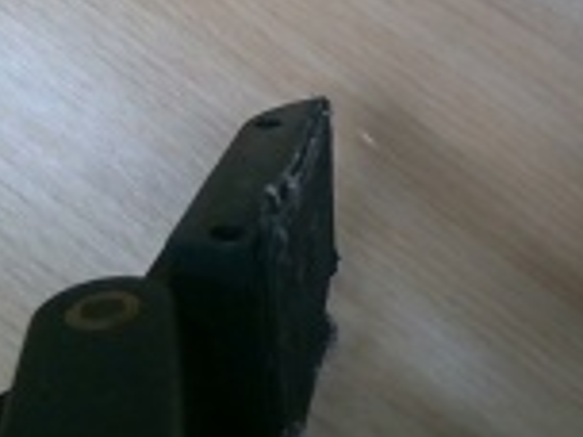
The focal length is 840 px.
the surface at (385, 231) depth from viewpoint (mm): 112
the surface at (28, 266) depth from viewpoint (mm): 121
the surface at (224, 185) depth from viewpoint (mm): 78
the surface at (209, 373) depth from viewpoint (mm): 74
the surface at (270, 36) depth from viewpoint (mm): 112
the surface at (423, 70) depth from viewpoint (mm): 109
